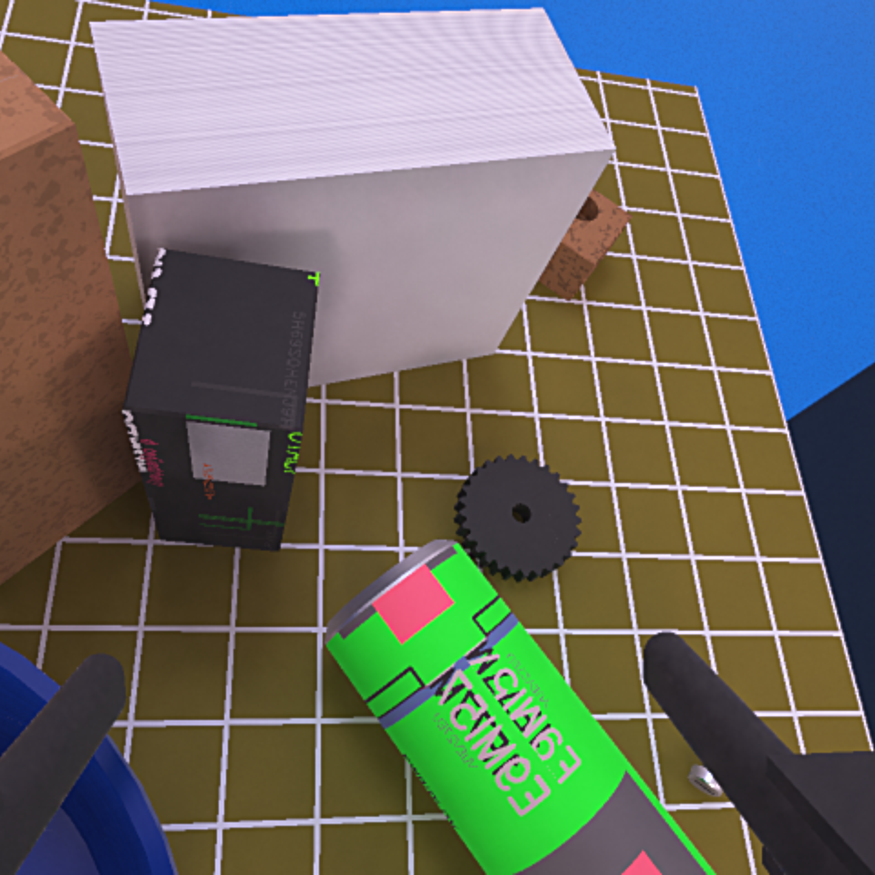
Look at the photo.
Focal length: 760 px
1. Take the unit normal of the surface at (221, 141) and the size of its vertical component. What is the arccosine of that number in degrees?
About 0 degrees.
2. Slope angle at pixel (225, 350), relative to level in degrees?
About 0 degrees.
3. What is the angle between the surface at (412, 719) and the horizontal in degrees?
About 56 degrees.
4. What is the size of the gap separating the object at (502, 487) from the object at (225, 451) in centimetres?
About 6 centimeters.
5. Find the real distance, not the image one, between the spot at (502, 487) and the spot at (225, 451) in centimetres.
About 13 centimeters.
